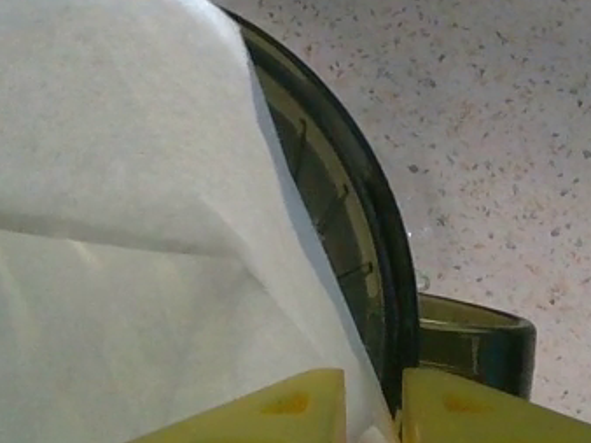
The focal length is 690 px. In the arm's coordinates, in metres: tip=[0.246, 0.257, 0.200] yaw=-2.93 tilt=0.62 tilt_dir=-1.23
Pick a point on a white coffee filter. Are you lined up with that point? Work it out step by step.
White coffee filter: pixel (28, 125)
Where the gripper would land, going straight down: (372, 403)
Error right in the picture ≈ -0.058 m
Error up in the picture ≈ 0.041 m
Picture right, in the arm's axes = (cos(yaw), sin(yaw)) = (cos(-2.93), sin(-2.93)) = (-0.978, -0.210)
Picture up, in the arm's axes = (-sin(yaw), cos(yaw)) = (0.210, -0.978)
Move = error right * picture right + error up * picture up = -0.058 * (-0.978, -0.210) + 0.041 * (0.210, -0.978) = (0.065, -0.028) m
Goal = tip + move = (0.246, 0.257) + (0.065, -0.028) = (0.311, 0.229) m
Length of the move = sqrt(0.065^2 + (-0.028)^2) = 0.071 m
Lined up (within 0.02 m)? 0.071 >= 0.02, so no
